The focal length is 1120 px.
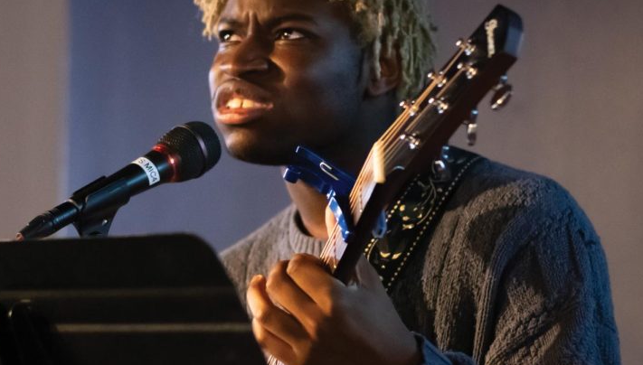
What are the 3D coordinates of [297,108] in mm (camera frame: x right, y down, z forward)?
(-44, -134, 2037)

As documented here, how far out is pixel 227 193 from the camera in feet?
10.3

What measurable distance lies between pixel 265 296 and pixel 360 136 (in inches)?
29.7

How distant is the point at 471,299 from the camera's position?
186 cm

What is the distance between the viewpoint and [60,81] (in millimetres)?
3460

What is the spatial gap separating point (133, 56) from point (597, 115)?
4.33 feet

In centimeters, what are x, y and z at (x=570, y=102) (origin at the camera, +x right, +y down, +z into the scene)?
(61, -20, 279)

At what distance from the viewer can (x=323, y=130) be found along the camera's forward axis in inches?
81.3

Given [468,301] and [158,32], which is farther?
[158,32]

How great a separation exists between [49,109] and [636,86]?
1.80 meters

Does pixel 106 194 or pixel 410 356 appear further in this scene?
pixel 106 194

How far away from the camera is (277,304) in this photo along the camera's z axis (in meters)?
1.40

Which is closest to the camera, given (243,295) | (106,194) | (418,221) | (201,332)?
(201,332)

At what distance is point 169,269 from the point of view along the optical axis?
3.98 feet

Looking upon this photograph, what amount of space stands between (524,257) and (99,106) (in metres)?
1.81

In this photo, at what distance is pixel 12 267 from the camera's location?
1337 millimetres

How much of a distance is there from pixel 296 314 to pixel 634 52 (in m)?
1.65

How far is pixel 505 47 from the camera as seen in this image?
1430 mm

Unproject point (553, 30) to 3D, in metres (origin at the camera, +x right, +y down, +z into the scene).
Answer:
(0.57, -0.38, 2.81)

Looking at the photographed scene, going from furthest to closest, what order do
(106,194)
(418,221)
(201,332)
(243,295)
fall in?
(243,295) → (418,221) → (106,194) → (201,332)

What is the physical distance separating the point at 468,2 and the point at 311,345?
1.69 metres

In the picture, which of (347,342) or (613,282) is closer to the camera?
(347,342)

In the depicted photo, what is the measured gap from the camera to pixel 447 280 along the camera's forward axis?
6.18 feet
